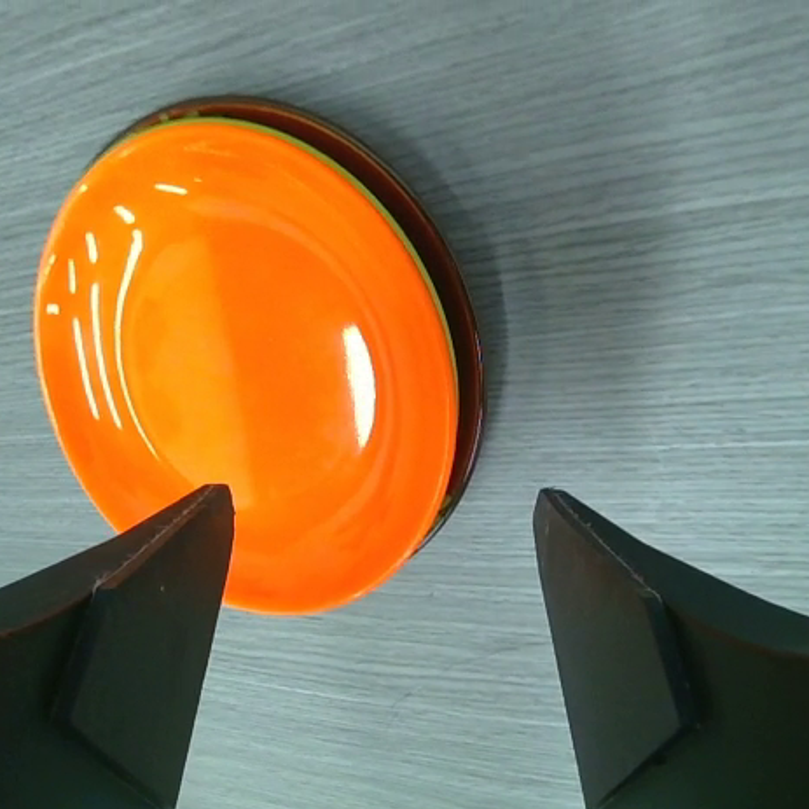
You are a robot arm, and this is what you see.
Relative to my fingertips, how far to the side is the orange plate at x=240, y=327?
[A] left by 45 mm [B] right by 45 mm
Answer:
[A]
How far must I push the gripper forward so the fingertips line up with the orange plate?
[A] 77 mm [B] 128 mm
Answer:
[A]
